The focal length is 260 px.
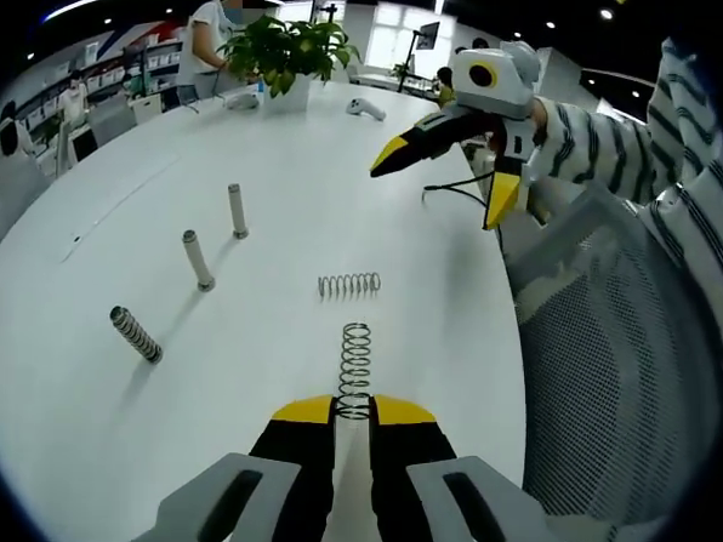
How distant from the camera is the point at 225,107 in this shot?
0.708m

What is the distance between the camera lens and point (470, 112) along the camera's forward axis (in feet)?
0.668

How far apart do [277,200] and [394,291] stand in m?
0.187

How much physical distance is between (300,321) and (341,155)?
0.344 meters

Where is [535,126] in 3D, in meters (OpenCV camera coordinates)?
(0.164, -0.138, 0.172)

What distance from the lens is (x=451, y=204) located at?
37.1cm

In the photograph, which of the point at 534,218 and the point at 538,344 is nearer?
the point at 538,344

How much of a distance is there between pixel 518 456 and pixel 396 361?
0.135 m

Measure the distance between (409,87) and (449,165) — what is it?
9.210 feet

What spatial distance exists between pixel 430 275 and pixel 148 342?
0.257m

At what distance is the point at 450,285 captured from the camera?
24.9cm

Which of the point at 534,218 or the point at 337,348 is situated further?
the point at 534,218

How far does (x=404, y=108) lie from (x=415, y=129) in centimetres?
95.5

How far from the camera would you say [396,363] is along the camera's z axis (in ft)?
0.600

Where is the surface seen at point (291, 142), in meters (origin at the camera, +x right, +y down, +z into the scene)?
(-0.139, -0.259, 0.456)

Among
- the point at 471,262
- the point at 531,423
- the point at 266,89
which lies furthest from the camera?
the point at 266,89

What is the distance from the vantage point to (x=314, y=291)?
0.217 metres

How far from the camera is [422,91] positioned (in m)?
2.434

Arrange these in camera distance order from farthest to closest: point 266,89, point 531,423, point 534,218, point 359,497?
point 534,218
point 266,89
point 531,423
point 359,497

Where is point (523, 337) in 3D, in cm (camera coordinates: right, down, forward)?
(18.8, 7.6, 24.8)

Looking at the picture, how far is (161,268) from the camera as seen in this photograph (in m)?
0.201

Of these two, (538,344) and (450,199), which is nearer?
(538,344)

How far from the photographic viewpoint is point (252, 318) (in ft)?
0.617
